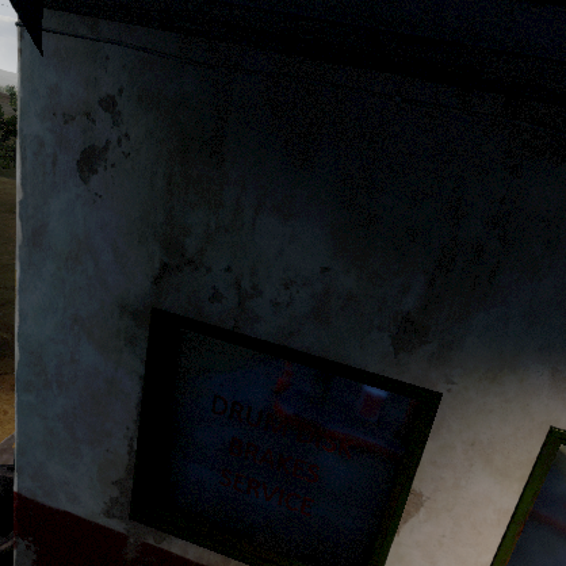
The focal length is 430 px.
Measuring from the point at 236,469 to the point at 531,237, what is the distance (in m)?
2.22

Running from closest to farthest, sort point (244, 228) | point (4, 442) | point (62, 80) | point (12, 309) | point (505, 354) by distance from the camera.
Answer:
point (505, 354), point (244, 228), point (62, 80), point (4, 442), point (12, 309)

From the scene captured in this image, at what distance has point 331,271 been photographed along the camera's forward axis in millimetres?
2293

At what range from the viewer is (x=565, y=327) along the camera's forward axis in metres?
1.98

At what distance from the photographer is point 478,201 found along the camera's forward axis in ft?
6.57

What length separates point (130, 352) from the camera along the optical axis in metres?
2.79

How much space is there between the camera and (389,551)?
2.48 metres

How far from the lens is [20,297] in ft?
9.72

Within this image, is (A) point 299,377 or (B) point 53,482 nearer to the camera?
(A) point 299,377

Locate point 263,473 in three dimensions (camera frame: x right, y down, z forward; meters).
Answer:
(-0.12, 1.23, 2.74)

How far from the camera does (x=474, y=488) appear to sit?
2.27 m

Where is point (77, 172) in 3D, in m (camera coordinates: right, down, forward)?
(-1.16, -0.62, 2.65)

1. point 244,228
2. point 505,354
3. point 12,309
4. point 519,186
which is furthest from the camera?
point 12,309

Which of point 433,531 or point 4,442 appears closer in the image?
point 433,531

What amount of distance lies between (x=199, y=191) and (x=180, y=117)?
39cm

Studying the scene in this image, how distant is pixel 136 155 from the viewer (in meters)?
2.51

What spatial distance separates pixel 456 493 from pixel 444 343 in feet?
2.95

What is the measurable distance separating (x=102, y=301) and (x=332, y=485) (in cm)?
182

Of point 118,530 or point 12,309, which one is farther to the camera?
point 12,309

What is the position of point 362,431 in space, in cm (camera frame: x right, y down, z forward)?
(47, 88, 247)

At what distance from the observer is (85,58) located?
2.49 meters

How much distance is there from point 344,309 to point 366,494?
3.91ft

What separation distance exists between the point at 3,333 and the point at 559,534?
7.94 m
